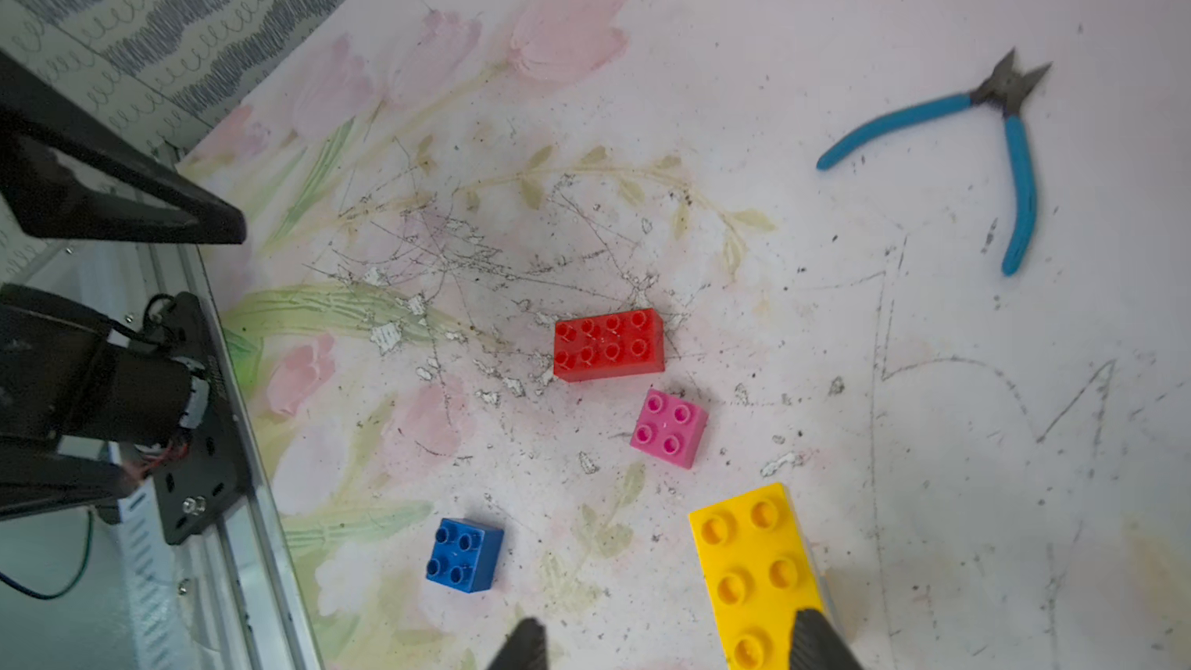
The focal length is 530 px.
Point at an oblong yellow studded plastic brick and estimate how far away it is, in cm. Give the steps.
Position in the image: (750, 548)
Opposite edges: (718, 634), (824, 606)
Apparent size = sqrt((824 - 718)^2 + (634 - 606)^2) = 110 px
True size ≈ 3.3 cm
Distance = focal length * true size / apparent size = 530 * 3.3 / 110 = 15.9 cm
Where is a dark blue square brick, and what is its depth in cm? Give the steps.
Position in the image: (463, 558)
Opposite edges: (434, 548), (494, 563)
Apparent size = sqrt((494 - 434)^2 + (563 - 548)^2) = 62 px
True size ≈ 3.6 cm
Distance = focal length * true size / apparent size = 530 * 3.6 / 62 = 30.8 cm
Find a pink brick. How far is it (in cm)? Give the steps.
Position in the image: (672, 421)
Opposite edges: (639, 417), (699, 440)
Apparent size = sqrt((699 - 639)^2 + (440 - 417)^2) = 64 px
True size ≈ 3.5 cm
Distance = focal length * true size / apparent size = 530 * 3.5 / 64 = 29.0 cm
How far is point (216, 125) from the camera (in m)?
0.569
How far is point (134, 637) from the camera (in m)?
0.366
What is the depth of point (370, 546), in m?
0.337
